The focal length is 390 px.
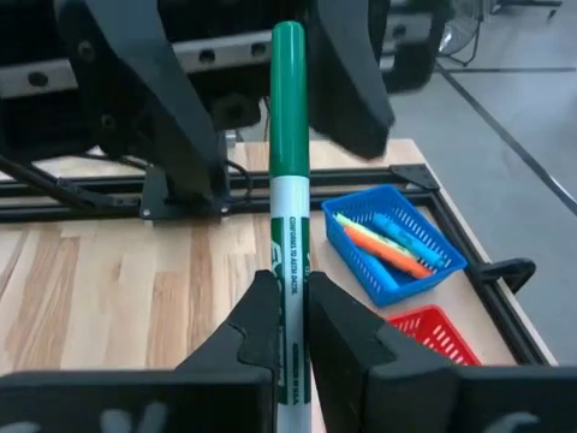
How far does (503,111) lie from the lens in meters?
2.714

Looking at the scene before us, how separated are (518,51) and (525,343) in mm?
3732

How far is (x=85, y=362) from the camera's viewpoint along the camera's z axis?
388 millimetres

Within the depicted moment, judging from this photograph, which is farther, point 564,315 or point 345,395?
point 564,315

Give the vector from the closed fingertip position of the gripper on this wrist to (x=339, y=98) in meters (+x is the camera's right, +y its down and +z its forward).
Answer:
(0.015, -0.055, 0.012)

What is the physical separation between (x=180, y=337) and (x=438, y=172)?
6.566 feet

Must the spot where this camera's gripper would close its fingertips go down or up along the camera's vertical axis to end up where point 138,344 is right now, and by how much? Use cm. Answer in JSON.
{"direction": "down", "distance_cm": 12.0}

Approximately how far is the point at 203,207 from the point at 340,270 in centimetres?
20.5

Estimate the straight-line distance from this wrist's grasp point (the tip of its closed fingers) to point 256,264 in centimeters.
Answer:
40.0

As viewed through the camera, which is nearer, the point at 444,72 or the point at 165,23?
the point at 165,23

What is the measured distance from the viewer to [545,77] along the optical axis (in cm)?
312.5

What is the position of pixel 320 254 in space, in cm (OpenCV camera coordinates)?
(4.1, 5.1, 52.8)

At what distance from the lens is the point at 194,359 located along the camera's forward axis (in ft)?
0.199

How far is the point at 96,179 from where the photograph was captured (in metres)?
0.561

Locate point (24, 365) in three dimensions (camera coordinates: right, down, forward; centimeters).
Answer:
(-27.4, 15.4, 37.8)

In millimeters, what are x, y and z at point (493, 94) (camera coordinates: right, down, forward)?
(1433, -858, 2871)

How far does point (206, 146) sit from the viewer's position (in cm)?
9.3

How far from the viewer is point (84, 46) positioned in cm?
11.4

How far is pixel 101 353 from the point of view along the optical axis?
39.7cm

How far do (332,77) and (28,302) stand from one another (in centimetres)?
46.3

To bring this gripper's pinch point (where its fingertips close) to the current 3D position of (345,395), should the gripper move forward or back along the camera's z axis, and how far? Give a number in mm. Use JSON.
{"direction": "back", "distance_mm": 41}

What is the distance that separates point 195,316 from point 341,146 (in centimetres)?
36.6

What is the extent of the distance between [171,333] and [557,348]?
155.6cm

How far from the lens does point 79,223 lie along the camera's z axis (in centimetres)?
52.1

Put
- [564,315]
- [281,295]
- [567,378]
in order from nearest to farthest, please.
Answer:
[567,378], [281,295], [564,315]

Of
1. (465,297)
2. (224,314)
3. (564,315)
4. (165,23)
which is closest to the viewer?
(165,23)

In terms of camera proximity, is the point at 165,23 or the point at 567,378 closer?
the point at 567,378
